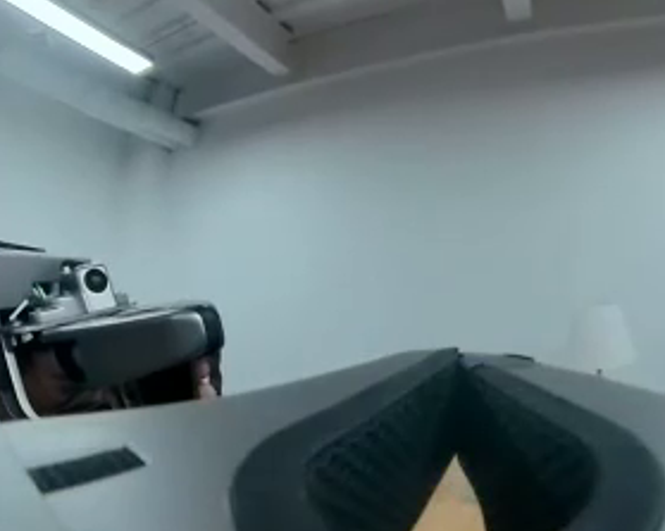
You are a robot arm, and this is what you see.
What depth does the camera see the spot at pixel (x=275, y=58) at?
226.2 centimeters
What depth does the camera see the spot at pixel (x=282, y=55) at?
231.3 centimeters
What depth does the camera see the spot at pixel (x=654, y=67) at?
118.0 centimeters
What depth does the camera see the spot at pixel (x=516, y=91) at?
162.8 centimeters
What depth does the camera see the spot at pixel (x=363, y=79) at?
218.6 centimeters
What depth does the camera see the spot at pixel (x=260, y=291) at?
256.8 centimeters
